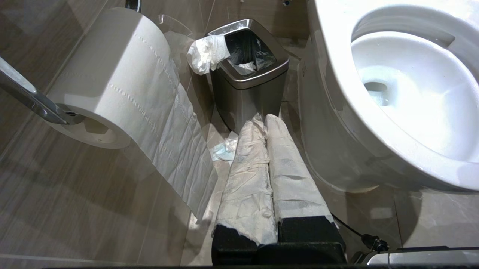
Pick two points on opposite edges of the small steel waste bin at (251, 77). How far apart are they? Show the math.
Actual size ≈ 27.7 cm
Endpoints: (241, 19), (257, 112)
Apparent size = √((257 - 241)² + (112 - 19)²) = 94 px
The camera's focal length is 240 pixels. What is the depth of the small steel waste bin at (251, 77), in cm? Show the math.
Depth = focal length × actual size / apparent size = 240 × 27.7 / 94 = 70.7 cm
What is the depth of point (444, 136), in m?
0.50
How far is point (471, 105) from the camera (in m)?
0.50
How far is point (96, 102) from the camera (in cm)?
16.2
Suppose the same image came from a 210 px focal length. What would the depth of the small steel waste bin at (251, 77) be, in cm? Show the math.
Depth = focal length × actual size / apparent size = 210 × 27.7 / 94 = 61.9 cm
